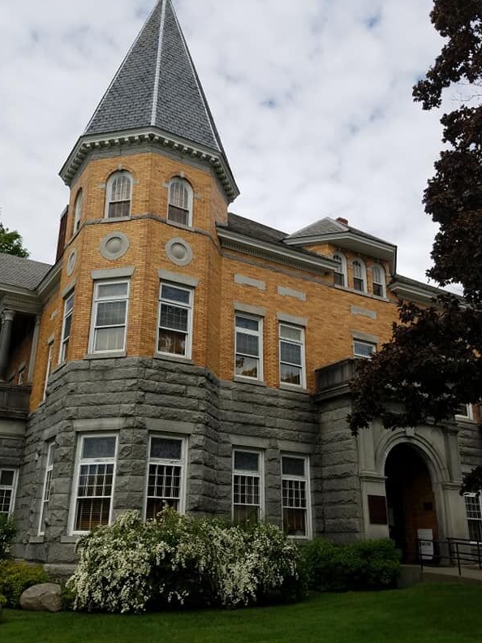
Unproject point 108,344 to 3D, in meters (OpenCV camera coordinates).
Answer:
(-3.72, 0.65, 17.20)

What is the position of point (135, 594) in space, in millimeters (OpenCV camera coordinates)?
(-2181, 5626, 12525)

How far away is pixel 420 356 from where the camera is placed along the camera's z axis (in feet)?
36.8

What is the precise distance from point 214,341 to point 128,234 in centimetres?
408

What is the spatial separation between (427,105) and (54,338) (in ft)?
45.0

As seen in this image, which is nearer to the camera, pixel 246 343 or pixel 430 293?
pixel 246 343

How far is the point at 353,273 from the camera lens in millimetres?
23734

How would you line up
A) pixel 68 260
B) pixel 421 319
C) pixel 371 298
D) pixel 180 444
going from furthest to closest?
pixel 371 298, pixel 68 260, pixel 180 444, pixel 421 319

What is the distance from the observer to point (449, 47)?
1323cm

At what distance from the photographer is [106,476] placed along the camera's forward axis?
51.4 ft

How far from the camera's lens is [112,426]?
52.1 ft

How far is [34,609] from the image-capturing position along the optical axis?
42.4ft

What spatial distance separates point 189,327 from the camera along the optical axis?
58.5 feet

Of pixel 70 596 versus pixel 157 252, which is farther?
pixel 157 252

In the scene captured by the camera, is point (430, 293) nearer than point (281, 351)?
No

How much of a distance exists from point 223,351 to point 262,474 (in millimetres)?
3924

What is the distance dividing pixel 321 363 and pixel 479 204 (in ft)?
33.5

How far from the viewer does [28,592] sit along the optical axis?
13.1 m

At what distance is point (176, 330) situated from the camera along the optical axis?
1761 cm

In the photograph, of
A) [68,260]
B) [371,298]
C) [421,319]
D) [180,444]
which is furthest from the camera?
[371,298]

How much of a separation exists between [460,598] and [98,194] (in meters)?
14.6

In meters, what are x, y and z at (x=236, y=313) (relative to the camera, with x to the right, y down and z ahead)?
(-0.14, -0.25, 19.94)

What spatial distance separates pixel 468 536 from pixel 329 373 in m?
6.99
